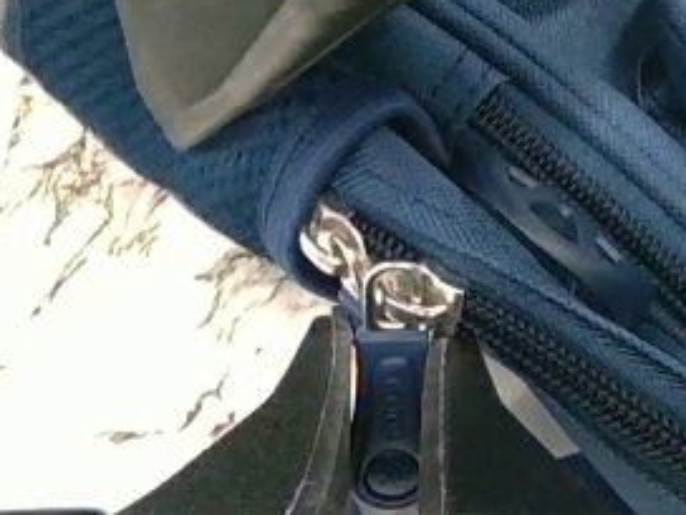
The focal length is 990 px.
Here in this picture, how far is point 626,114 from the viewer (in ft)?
0.470

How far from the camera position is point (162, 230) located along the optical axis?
22.8 cm

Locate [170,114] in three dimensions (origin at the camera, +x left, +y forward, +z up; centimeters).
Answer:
(2.5, 14.7, 2.1)

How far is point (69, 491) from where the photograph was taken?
0.207 meters

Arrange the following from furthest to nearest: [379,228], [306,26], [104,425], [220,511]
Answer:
[104,425] → [379,228] → [306,26] → [220,511]

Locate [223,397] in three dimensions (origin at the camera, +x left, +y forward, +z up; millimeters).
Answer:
(25, 216, -30)

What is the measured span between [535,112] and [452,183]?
0.65 inches

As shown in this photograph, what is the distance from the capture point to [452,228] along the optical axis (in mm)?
135

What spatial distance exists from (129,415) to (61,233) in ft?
0.145

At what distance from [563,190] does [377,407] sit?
4.6 cm

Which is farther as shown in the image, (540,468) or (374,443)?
(374,443)

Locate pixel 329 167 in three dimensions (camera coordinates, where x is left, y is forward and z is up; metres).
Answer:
(0.002, 0.137, 0.012)

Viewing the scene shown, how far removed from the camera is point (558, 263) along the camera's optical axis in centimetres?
14.3

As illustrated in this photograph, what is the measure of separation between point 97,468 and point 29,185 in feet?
0.216

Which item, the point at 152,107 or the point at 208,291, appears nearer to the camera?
the point at 152,107

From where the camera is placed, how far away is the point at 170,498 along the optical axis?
0.278 ft

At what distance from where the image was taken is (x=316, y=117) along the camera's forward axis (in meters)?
0.141

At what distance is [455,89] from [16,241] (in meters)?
0.119

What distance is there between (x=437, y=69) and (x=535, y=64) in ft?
0.049

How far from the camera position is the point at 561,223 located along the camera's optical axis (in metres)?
0.144

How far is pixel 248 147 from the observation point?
0.147 meters

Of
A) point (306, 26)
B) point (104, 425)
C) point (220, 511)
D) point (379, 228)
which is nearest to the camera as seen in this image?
point (220, 511)

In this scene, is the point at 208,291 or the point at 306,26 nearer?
the point at 306,26
